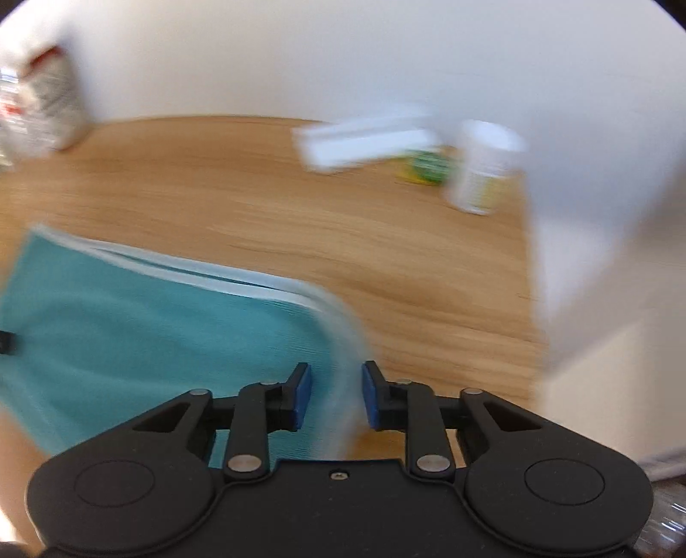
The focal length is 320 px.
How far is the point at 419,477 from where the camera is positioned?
5.3 centimetres

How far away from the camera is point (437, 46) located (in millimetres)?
197

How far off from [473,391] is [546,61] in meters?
0.272

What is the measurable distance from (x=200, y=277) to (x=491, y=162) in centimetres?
19.8

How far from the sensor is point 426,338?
5.90 inches

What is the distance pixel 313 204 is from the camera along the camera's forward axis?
202mm

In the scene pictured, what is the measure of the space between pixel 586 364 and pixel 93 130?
2.548ft

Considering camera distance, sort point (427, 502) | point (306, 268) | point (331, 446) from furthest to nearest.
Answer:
point (306, 268)
point (331, 446)
point (427, 502)

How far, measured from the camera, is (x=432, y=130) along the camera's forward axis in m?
0.240

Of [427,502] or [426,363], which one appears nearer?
[427,502]

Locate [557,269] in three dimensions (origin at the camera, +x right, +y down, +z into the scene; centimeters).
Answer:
(29.5, -3.3, 34.5)

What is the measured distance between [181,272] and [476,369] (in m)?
0.167

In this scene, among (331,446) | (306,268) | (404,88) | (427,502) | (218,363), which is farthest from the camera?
(404,88)

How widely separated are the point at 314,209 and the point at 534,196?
0.245 meters

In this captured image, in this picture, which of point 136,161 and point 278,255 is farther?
point 136,161

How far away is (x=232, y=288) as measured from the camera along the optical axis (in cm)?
16.3

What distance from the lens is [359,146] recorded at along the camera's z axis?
0.229 meters

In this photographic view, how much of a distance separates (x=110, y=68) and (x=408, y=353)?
0.477m

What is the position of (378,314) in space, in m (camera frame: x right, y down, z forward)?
(0.023, 0.010, 0.158)

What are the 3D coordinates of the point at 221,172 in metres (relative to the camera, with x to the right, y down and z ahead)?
(-0.086, -0.094, 0.226)

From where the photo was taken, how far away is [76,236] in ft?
0.661

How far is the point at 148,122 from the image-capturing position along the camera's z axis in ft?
0.956

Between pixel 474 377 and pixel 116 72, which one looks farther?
pixel 116 72
